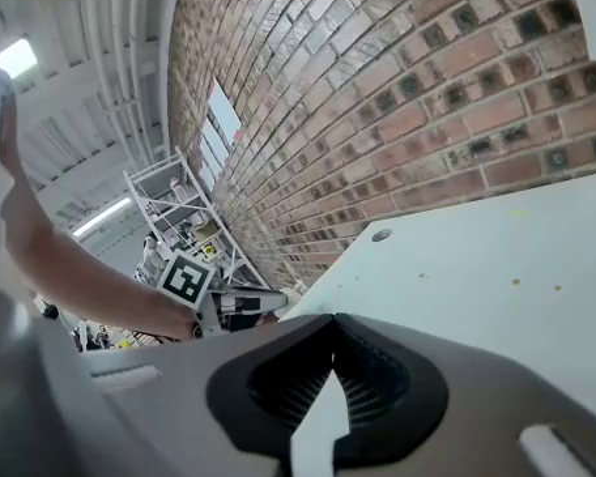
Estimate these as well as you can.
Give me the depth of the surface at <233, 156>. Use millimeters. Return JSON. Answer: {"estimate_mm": 1073}
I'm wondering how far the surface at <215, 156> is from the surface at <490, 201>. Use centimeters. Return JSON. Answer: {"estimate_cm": 148.4}
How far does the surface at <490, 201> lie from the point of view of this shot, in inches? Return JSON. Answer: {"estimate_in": 11.2}
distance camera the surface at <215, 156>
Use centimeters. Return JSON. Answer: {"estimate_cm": 128.3}
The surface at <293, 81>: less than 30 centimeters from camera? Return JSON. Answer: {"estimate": false}
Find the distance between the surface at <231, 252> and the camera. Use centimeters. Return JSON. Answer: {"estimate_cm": 243.4}
